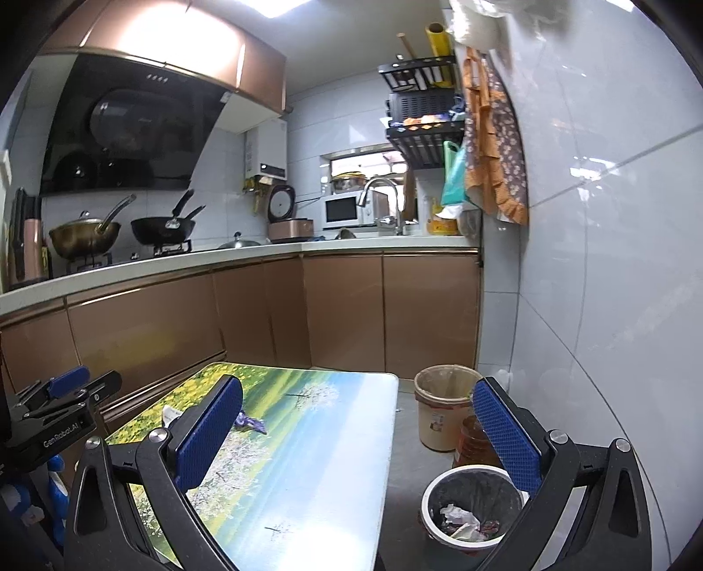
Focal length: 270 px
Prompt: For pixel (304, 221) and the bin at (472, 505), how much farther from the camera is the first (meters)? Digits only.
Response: 1.232

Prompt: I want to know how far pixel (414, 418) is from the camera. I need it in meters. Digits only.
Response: 1.150

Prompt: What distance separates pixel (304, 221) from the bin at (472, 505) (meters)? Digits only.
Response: 1.764

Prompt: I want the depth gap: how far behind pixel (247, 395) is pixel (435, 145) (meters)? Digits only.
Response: 0.583

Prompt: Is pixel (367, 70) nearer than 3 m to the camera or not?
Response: Yes.

